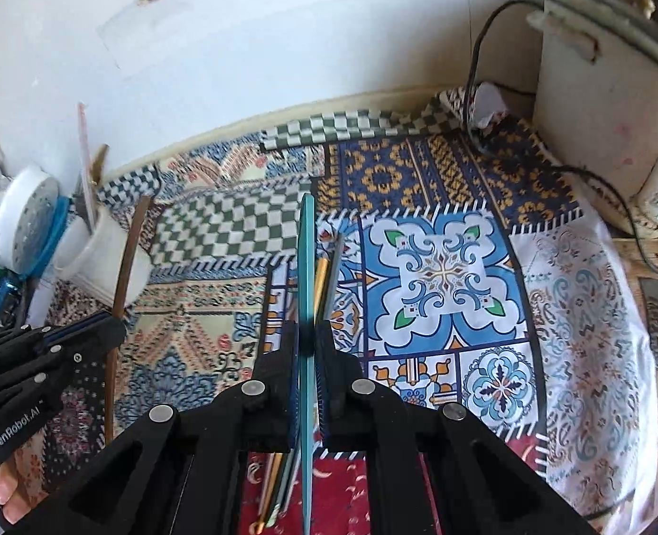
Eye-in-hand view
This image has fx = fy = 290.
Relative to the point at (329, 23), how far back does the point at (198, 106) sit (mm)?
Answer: 77 mm
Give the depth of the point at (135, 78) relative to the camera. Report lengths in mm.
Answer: 257 mm
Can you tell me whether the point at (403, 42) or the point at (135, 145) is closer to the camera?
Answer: The point at (403, 42)
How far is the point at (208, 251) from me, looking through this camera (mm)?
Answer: 285 mm
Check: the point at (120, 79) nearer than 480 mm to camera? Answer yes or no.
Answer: Yes
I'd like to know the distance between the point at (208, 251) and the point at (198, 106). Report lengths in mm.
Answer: 204 mm
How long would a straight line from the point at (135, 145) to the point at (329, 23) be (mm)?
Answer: 329 mm
